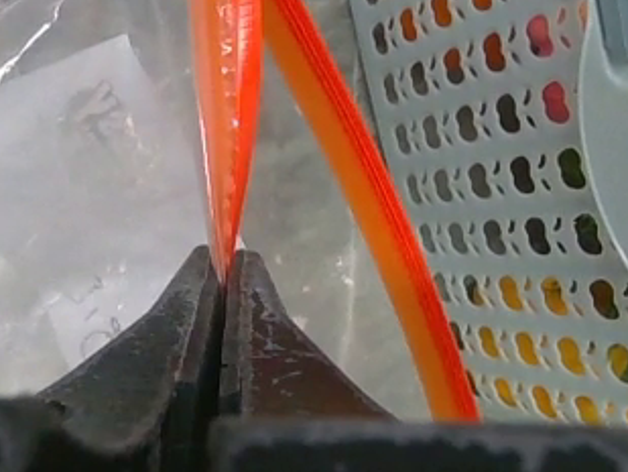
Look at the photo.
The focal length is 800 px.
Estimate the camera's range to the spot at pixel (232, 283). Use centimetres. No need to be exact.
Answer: Roughly 13 cm.
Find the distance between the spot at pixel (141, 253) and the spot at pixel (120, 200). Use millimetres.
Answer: Straight line: 22 mm.
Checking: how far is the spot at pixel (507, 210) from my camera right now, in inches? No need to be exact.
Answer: Close to 12 in.
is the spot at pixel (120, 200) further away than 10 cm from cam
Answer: Yes
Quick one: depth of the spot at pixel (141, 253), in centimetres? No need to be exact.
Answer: The spot at pixel (141, 253) sits about 31 cm away.
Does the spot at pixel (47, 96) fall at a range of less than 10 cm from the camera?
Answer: No
